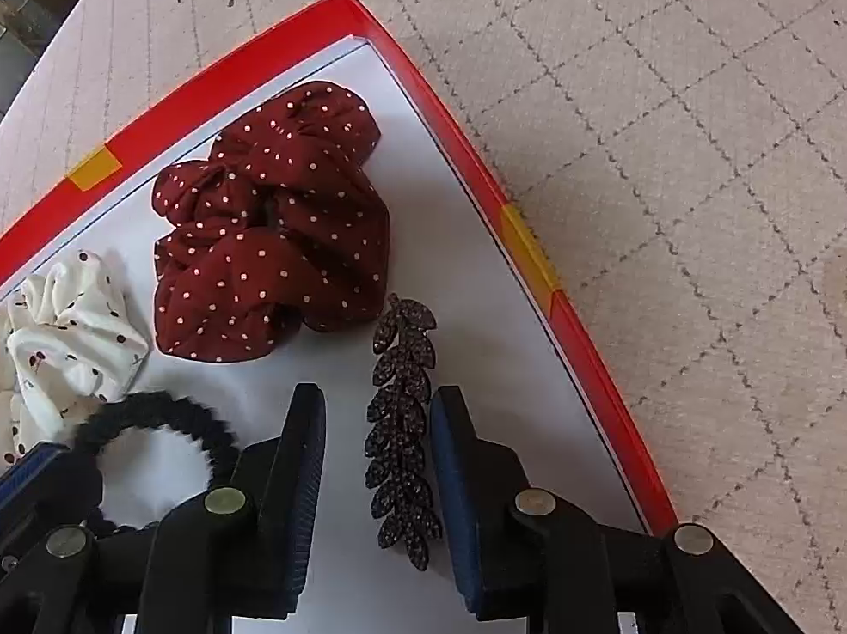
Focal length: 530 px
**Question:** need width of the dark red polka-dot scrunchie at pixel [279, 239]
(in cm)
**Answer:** roughly 6.4 centimetres

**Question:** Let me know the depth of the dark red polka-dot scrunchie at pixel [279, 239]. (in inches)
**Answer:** The depth is 5.2 inches.

